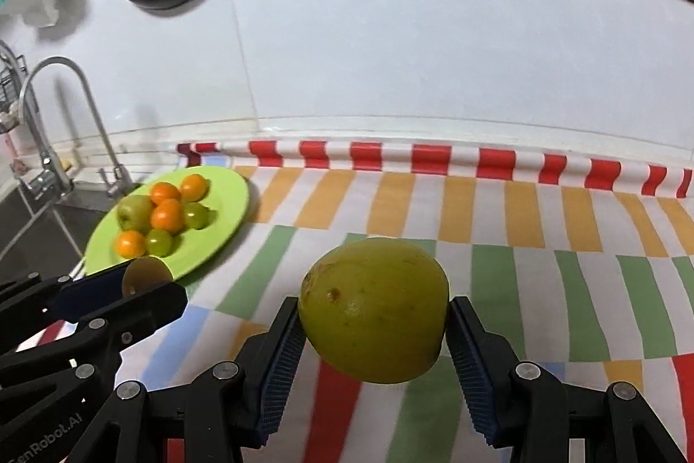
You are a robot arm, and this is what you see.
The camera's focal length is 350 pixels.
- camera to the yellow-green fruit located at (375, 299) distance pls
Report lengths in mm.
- Approx. 90 millimeters.
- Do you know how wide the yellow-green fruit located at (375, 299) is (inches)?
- Approx. 1.7 inches.
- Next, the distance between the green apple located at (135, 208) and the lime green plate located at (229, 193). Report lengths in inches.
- Approx. 4.5 inches.
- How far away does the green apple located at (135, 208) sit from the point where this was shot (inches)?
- Approx. 12.5 inches.
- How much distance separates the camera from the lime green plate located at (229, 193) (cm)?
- Approx. 37.8 centimeters.
